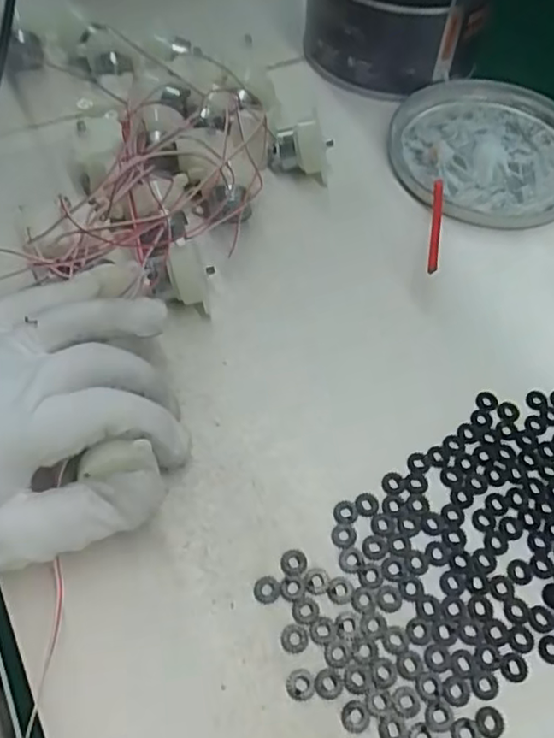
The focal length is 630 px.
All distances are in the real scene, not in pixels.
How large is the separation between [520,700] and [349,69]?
379mm

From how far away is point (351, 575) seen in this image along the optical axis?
25.7 cm

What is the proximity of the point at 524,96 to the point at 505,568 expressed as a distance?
1.099ft

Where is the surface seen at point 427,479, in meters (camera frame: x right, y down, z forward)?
(0.068, 0.050, 0.281)

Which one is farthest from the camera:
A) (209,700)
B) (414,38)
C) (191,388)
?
(414,38)

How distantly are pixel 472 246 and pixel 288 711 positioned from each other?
0.26 m

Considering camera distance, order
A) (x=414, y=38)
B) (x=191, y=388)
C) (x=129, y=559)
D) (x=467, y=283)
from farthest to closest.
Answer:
1. (x=414, y=38)
2. (x=467, y=283)
3. (x=191, y=388)
4. (x=129, y=559)

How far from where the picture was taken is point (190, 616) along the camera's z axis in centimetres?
24.7

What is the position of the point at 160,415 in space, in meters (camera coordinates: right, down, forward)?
(-0.049, 0.020, 0.268)

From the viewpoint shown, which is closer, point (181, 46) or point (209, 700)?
point (209, 700)

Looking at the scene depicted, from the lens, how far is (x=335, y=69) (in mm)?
439

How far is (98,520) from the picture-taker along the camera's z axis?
0.792ft

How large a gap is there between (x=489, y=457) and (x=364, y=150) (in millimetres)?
214

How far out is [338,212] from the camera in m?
0.38

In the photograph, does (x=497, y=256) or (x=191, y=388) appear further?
(x=497, y=256)

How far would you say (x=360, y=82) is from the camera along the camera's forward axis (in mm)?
427

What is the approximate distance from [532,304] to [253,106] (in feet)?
0.65

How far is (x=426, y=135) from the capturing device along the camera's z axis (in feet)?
1.36

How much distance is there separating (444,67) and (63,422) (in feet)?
1.14

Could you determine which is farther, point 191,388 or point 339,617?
point 191,388

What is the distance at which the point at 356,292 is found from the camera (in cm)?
34.9

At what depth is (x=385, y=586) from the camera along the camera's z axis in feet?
0.84

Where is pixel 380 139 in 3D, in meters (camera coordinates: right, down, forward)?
(0.067, -0.149, 0.407)
